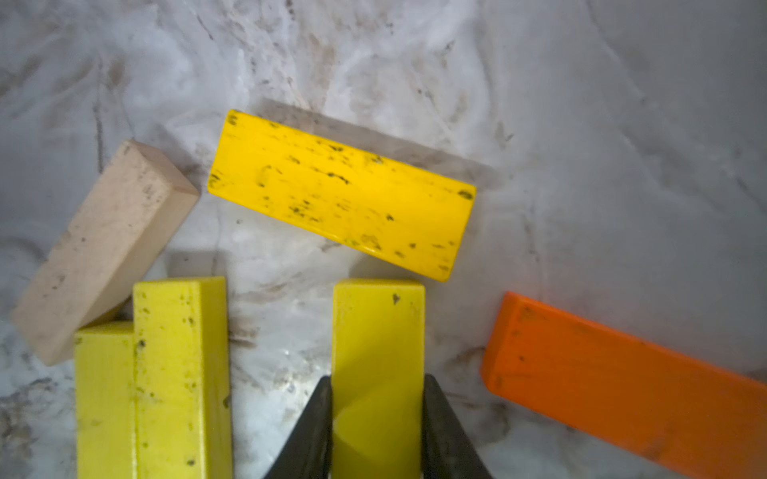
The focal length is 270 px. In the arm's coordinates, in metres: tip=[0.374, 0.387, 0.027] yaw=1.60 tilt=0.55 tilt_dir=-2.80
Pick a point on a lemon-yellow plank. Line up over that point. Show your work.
Lemon-yellow plank: pixel (378, 327)
Where the gripper would land: (379, 391)
Gap right in the picture ≈ 0.002 m
Gap up in the picture ≈ 0.024 m
Picture right, in the arm's axes = (cos(yaw), sin(yaw)) = (cos(1.60), sin(1.60)) = (-0.029, 1.000)
Picture up, in the arm's axes = (-sin(yaw), cos(yaw)) = (-1.000, -0.029)
Move = gap right × picture right + gap up × picture up = 0.002 × (-0.029, 1.000) + 0.024 × (-1.000, -0.029) = (-0.024, 0.001) m
New position = tip + move = (0.374, 0.387) + (-0.024, 0.001) = (0.350, 0.388) m
Length of the move = √((-0.024)² + 0.001²) = 0.024 m
Lined up before moving (within 0.02 m)? 0.024 ≥ 0.02, so no
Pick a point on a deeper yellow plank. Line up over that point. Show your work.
Deeper yellow plank: pixel (342, 194)
Where the gripper would land: (379, 391)
Gap right in the picture ≈ -0.010 m
Gap up in the picture ≈ 0.063 m
Picture right, in the arm's axes = (cos(yaw), sin(yaw)) = (cos(1.60), sin(1.60)) = (-0.029, 1.000)
Picture up, in the arm's axes = (-sin(yaw), cos(yaw)) = (-1.000, -0.029)
Move = gap right × picture right + gap up × picture up = -0.010 × (-0.029, 1.000) + 0.063 × (-1.000, -0.029) = (-0.063, -0.012) m
New position = tip + move = (0.374, 0.387) + (-0.063, -0.012) = (0.311, 0.375) m
Length of the move = √((-0.063)² + (-0.012)²) = 0.064 m
Lined up before moving (within 0.02 m)? 0.064 ≥ 0.02, so no
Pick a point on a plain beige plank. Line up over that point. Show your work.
Plain beige plank: pixel (104, 248)
Where the gripper would land: (379, 391)
Gap right in the picture ≈ -0.110 m
Gap up in the picture ≈ 0.046 m
Picture right, in the arm's axes = (cos(yaw), sin(yaw)) = (cos(1.60), sin(1.60)) = (-0.029, 1.000)
Picture up, in the arm's axes = (-sin(yaw), cos(yaw)) = (-1.000, -0.029)
Move = gap right × picture right + gap up × picture up = -0.110 × (-0.029, 1.000) + 0.046 × (-1.000, -0.029) = (-0.043, -0.111) m
New position = tip + move = (0.374, 0.387) + (-0.043, -0.111) = (0.331, 0.276) m
Length of the move = √((-0.043)² + (-0.111)²) = 0.119 m
Lined up before moving (within 0.02 m)? 0.119 ≥ 0.02, so no
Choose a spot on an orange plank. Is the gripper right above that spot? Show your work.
Orange plank: pixel (622, 385)
Where the gripper would land: (379, 391)
Gap right in the picture ≈ 0.071 m
Gap up in the picture ≈ 0.011 m
Picture right, in the arm's axes = (cos(yaw), sin(yaw)) = (cos(1.60), sin(1.60)) = (-0.029, 1.000)
Picture up, in the arm's axes = (-sin(yaw), cos(yaw)) = (-1.000, -0.029)
Move = gap right × picture right + gap up × picture up = 0.071 × (-0.029, 1.000) + 0.011 × (-1.000, -0.029) = (-0.013, 0.071) m
New position = tip + move = (0.374, 0.387) + (-0.013, 0.071) = (0.361, 0.458) m
Length of the move = √((-0.013)² + 0.071²) = 0.072 m
Lined up (within 0.02 m)? 0.072 ≥ 0.02, so no
